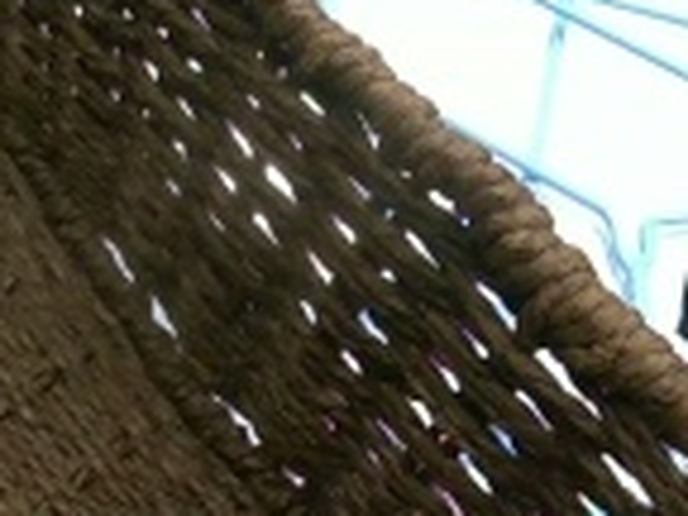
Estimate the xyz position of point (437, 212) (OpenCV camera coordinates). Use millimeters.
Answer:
(13, -7, 153)

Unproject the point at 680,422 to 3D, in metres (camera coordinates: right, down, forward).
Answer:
(0.042, 0.021, 0.135)

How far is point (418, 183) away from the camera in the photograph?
0.153 m

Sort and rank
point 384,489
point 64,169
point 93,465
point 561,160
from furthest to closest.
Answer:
1. point 561,160
2. point 64,169
3. point 93,465
4. point 384,489

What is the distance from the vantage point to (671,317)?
30.4 centimetres

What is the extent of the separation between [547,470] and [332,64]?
0.228 ft

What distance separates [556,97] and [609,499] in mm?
216

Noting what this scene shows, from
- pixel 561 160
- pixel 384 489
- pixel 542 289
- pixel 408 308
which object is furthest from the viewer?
pixel 561 160

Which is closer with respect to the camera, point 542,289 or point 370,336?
point 542,289

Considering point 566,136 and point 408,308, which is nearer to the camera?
point 408,308

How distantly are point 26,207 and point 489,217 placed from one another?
154 mm

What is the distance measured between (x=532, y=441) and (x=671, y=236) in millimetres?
183

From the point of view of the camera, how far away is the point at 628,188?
1.090 feet

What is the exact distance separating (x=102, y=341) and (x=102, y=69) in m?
0.069

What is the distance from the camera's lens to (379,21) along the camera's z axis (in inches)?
13.56

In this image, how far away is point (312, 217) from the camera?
0.179 metres

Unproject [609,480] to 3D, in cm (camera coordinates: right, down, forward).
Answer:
(3.7, 3.1, 15.0)

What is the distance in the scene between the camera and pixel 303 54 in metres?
0.159

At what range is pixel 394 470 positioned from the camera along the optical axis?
19.5 centimetres

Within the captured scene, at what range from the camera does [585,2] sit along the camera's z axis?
1.255 feet

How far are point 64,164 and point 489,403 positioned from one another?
0.133m

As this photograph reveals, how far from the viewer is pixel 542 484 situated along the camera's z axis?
163mm

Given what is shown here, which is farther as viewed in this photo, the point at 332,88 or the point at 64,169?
the point at 64,169
